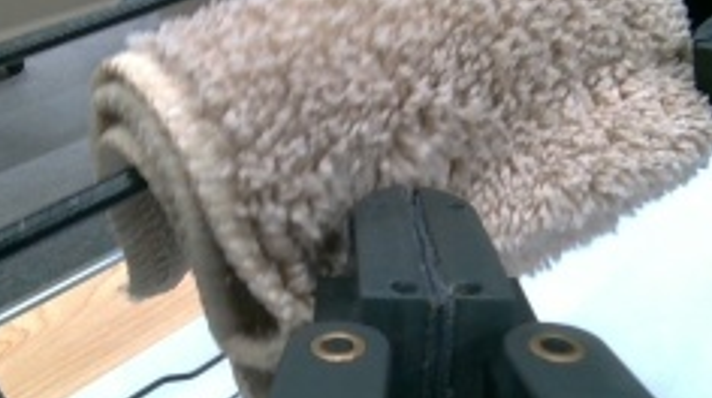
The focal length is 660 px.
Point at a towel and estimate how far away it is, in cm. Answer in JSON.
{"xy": [426, 70], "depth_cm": 11.1}
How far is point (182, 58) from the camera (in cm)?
10.0
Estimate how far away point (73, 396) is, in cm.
36.4
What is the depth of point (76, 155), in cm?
156.4
